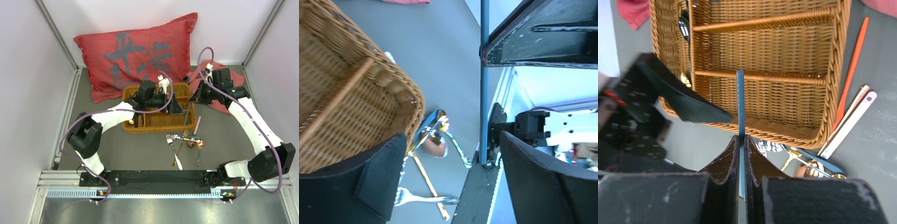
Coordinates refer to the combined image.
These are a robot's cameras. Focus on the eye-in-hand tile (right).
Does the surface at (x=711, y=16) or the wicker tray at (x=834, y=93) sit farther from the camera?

the surface at (x=711, y=16)

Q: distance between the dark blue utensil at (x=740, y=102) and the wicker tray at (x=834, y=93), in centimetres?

16.7 cm

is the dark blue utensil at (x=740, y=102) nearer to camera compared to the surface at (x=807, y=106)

yes

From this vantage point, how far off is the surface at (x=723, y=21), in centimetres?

37.4 cm

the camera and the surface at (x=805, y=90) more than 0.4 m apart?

no

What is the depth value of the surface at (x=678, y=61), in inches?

18.2 in

